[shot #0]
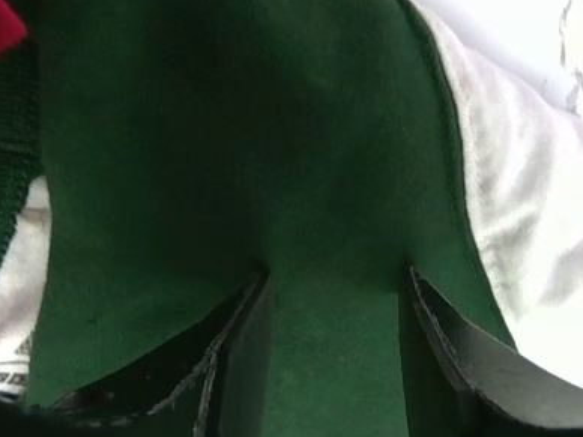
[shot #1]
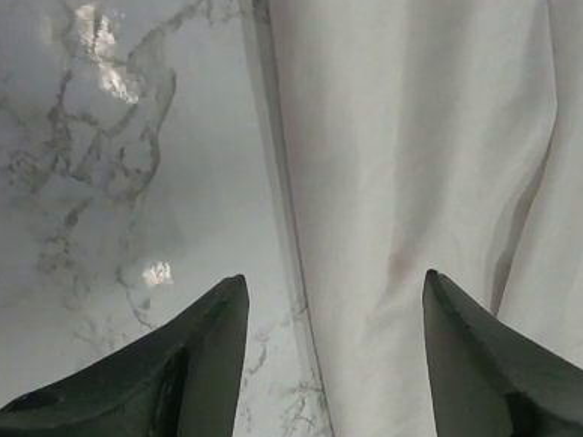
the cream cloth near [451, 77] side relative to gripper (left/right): right
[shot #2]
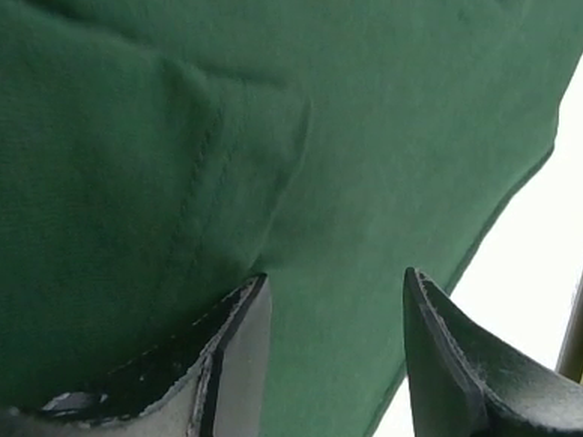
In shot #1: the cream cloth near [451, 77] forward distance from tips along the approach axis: 9 centimetres
